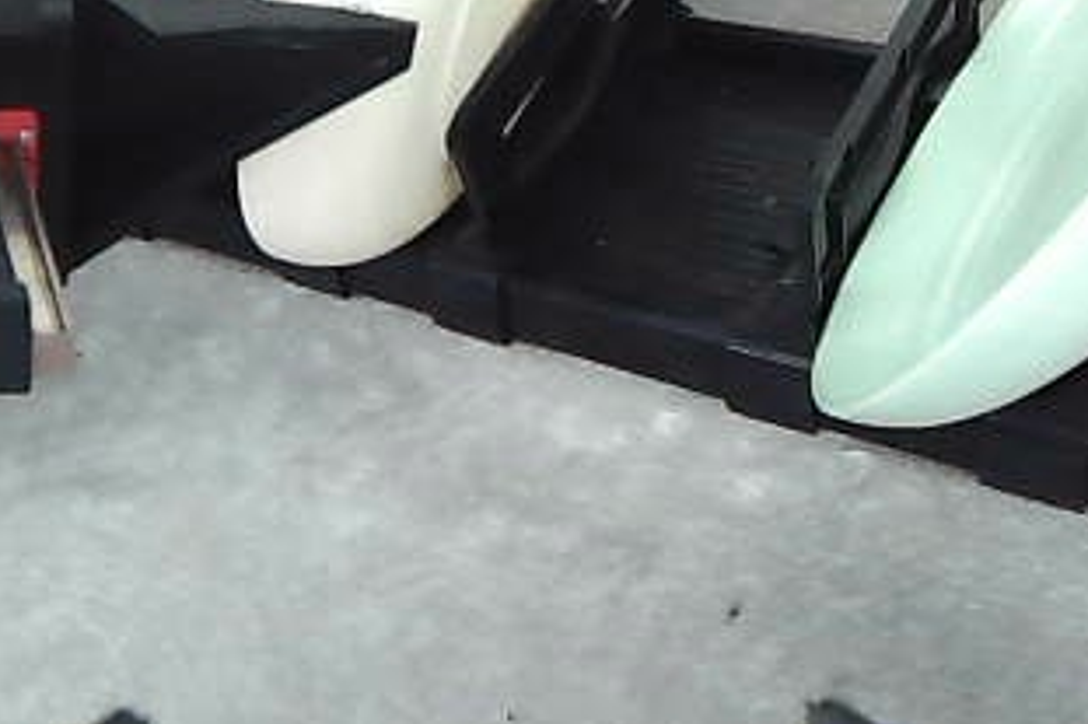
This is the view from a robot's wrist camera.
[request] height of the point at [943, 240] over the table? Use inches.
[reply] Approx. 2.0 inches
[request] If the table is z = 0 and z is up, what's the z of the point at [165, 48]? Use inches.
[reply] Approx. 6.1 inches
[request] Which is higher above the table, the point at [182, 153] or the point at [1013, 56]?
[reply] The point at [182, 153]
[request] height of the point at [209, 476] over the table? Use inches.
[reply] Approx. 0.0 inches
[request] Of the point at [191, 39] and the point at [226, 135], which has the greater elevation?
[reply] The point at [191, 39]
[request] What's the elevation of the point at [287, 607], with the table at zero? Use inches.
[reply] Approx. 0.0 inches
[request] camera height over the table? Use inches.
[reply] Approx. 12.7 inches
